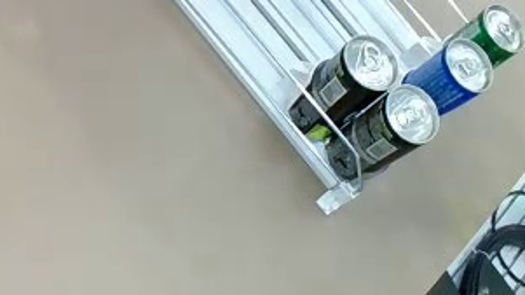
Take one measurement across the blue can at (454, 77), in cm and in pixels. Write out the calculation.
Physical span ≈ 4.8 cm
Opposite edges: (436, 55), (471, 98)
Apparent span = √((471 − 436)² + (98 − 55)²) = 55 px
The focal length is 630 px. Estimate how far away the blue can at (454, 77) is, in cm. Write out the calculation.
Distance from the camera = focal length × physical span ÷ apparent span = 630 × 4.8 ÷ 55 = 55.0 cm
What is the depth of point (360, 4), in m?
0.682
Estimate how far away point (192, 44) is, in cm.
59.8
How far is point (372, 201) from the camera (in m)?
0.611
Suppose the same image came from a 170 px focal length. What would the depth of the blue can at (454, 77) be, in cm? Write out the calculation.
Distance from the camera = focal length × physical span ÷ apparent span = 170 × 4.8 ÷ 55 = 14.8 cm
